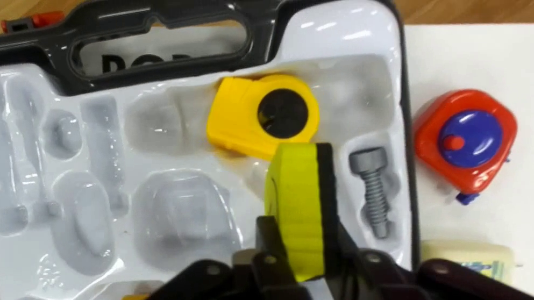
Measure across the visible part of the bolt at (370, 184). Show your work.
Actual size ≈ 5.3 cm
Edge pixels: (366, 149), (378, 238)
Size in pixels = √((378 - 366)² + (238 - 149)²) = 90 px
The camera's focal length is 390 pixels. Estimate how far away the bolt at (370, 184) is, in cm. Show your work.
Depth = focal length × actual size / size in pixels = 390 × 5.3 / 90 = 23.0 cm
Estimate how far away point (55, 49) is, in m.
0.236
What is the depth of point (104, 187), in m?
0.240
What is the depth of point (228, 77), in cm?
23.2
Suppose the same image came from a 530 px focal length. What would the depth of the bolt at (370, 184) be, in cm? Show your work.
Depth = focal length × actual size / size in pixels = 530 × 5.3 / 90 = 31.2 cm
